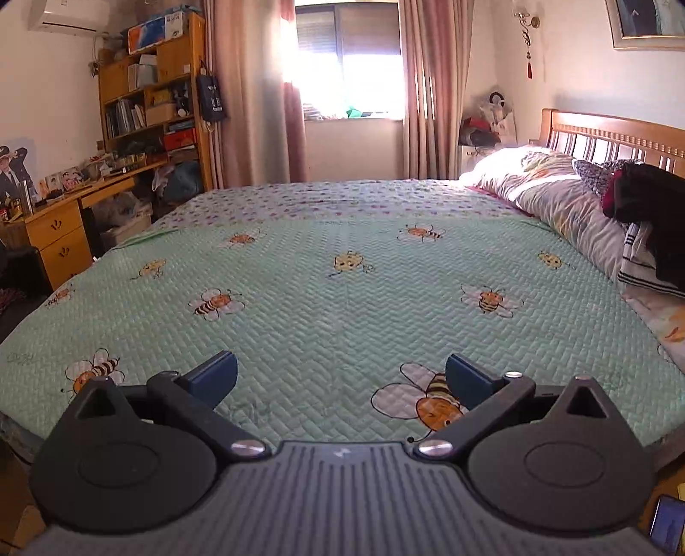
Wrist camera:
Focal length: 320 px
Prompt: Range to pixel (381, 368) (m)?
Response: 0.44 m

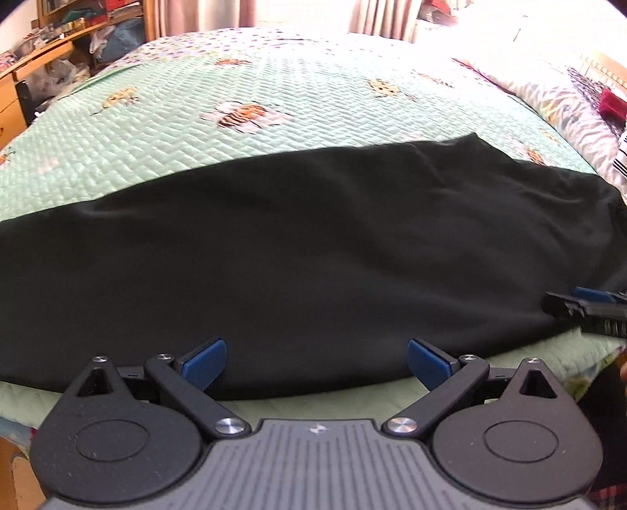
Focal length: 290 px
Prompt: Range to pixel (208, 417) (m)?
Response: 0.06 m

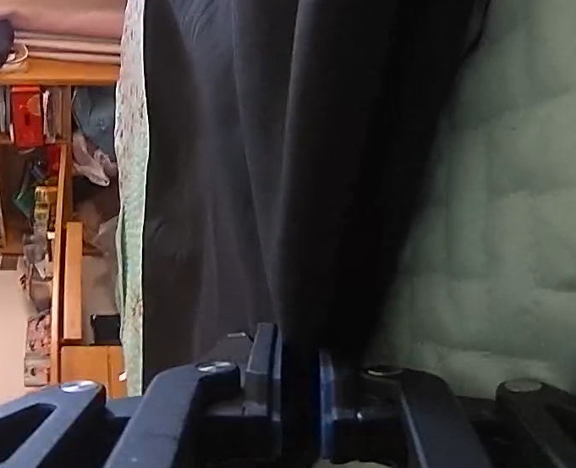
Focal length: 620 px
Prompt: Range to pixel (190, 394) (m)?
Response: 0.09 m

